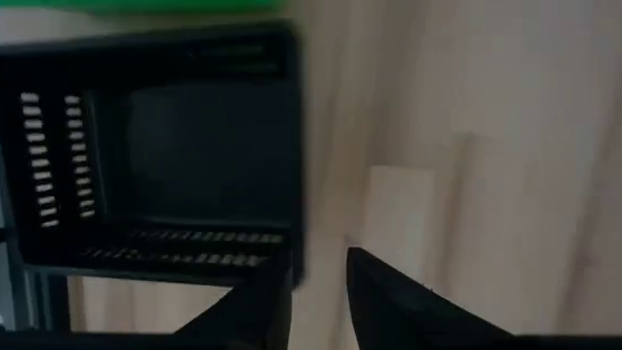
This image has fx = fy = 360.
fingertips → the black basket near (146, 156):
19.4 cm
